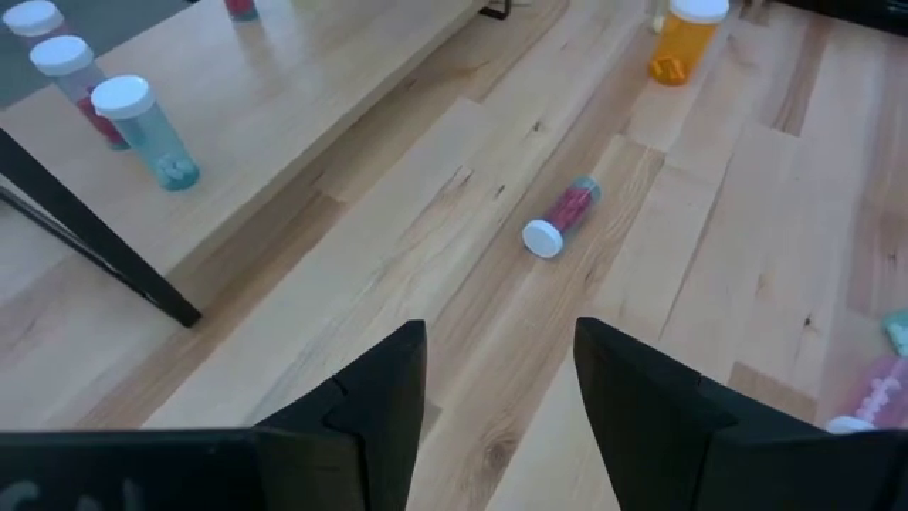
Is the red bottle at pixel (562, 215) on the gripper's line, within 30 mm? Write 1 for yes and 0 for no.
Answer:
0
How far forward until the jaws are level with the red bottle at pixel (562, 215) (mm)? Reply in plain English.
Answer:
Still 201 mm.
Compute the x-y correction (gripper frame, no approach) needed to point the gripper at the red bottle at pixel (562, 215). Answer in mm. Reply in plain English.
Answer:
The gripper should go 58 mm to the right and 21 mm down.
